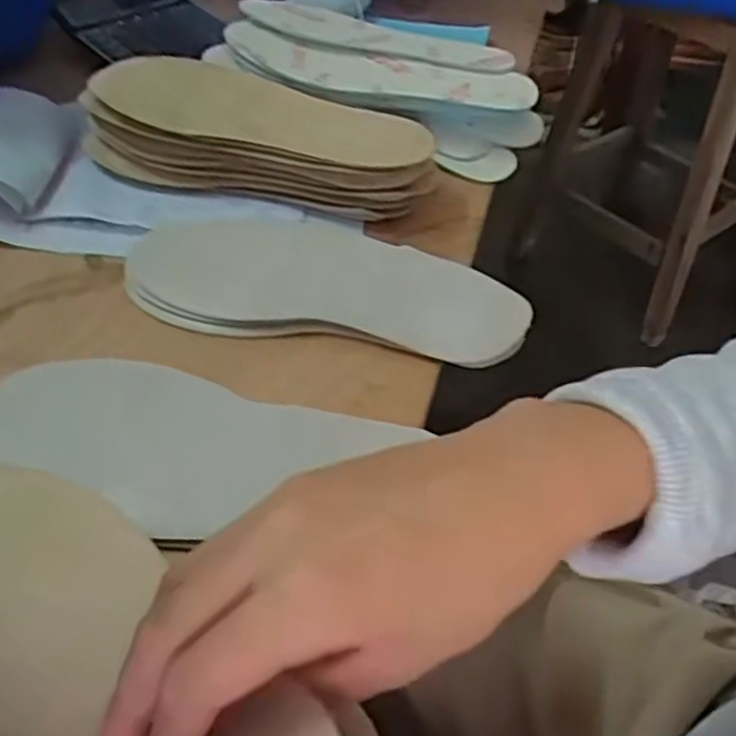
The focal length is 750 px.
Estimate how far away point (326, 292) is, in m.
0.451
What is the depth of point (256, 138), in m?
0.514
